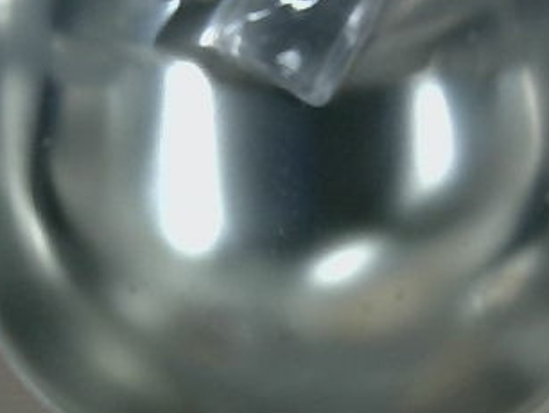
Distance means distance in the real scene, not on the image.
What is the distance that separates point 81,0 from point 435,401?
90mm

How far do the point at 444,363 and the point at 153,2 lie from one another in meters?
0.078

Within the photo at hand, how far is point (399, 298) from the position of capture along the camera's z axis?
124 mm

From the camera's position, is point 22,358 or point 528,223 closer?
point 22,358

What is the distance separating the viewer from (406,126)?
142 mm

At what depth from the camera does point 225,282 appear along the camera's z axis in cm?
12.1

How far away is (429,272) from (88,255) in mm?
52

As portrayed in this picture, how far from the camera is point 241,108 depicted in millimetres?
139

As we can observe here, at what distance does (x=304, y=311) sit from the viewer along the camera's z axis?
0.119m

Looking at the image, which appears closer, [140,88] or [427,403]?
[427,403]

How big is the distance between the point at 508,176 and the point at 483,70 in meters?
0.020

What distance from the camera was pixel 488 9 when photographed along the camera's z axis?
0.503ft

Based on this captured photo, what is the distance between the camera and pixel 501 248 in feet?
0.447

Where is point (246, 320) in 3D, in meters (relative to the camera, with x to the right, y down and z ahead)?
(-0.004, 0.016, 0.117)

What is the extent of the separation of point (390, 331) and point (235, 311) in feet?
0.073

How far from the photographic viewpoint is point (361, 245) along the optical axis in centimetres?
12.8

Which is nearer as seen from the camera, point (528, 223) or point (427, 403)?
point (427, 403)

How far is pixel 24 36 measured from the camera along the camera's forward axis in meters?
0.150

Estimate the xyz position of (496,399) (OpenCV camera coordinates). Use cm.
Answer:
(3.3, 2.9, 12.6)

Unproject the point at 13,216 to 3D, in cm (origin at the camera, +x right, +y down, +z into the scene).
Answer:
(-4.3, 0.2, 13.3)

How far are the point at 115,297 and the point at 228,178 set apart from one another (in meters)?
0.027
